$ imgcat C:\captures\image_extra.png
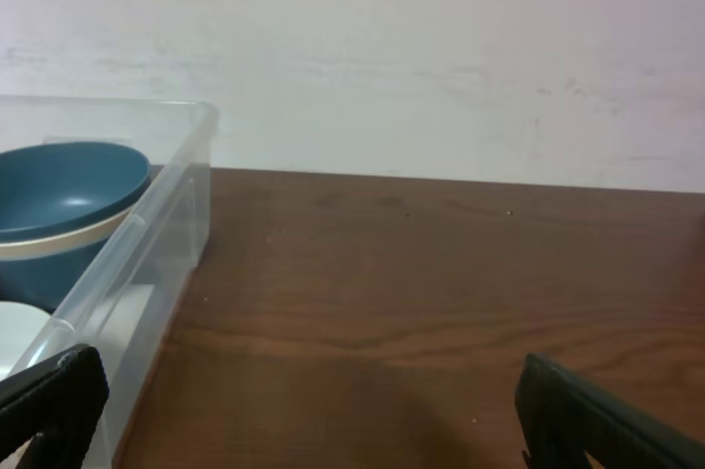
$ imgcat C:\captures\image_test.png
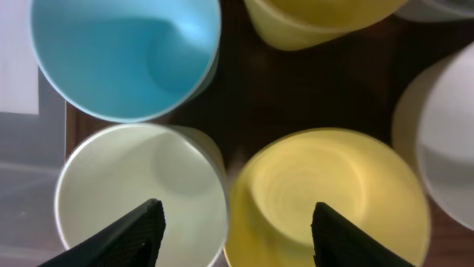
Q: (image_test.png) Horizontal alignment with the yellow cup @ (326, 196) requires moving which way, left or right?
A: I'm going with right.
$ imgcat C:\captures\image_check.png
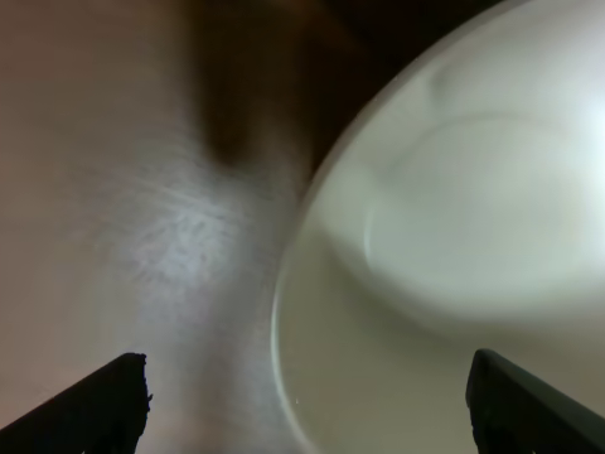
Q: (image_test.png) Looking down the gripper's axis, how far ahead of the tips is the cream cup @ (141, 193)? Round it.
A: About 6cm.
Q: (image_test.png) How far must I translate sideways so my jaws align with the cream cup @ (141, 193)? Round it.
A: Close to 6cm to the left.
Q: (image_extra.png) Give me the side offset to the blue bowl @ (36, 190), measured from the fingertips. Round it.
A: Around 25cm to the left.
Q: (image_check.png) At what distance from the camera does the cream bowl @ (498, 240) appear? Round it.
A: Depth: 17cm.
